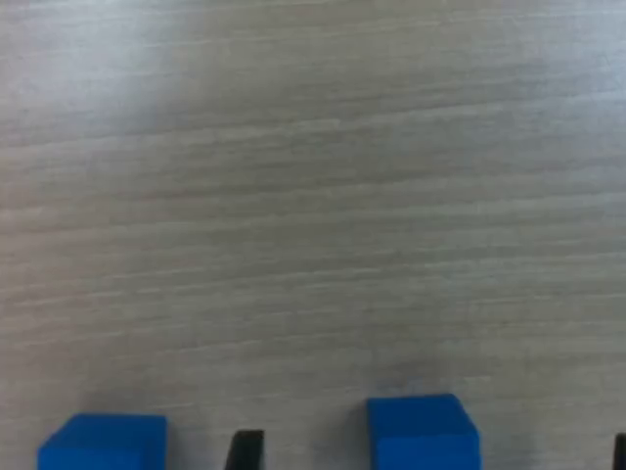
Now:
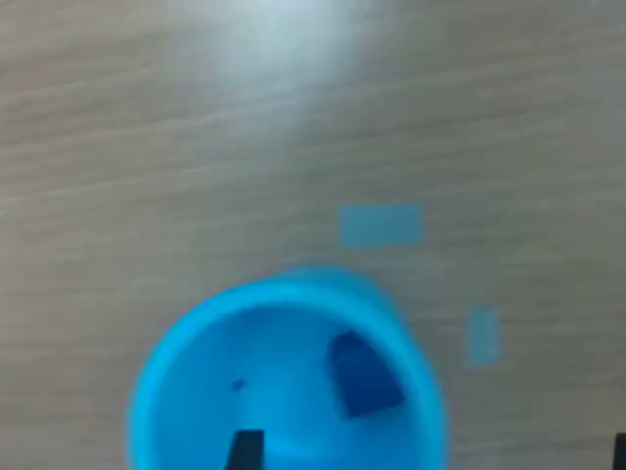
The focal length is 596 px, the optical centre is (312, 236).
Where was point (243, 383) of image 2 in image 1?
out of view
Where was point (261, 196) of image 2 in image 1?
out of view
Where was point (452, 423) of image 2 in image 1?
out of view
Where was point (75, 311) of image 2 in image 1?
out of view
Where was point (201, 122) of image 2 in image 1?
out of view
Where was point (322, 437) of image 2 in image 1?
out of view
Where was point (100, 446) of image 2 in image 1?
out of view
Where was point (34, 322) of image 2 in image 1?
out of view
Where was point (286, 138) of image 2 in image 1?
out of view
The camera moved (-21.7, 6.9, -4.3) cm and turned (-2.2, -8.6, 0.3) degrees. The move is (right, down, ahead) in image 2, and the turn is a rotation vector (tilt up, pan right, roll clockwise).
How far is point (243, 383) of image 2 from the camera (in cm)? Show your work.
Match in image 1: out of view, so can't triangulate
Depth ≈ 25.9 cm
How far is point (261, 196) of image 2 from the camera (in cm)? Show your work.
Match in image 1: out of view, so can't triangulate
Depth ≈ 25.4 cm
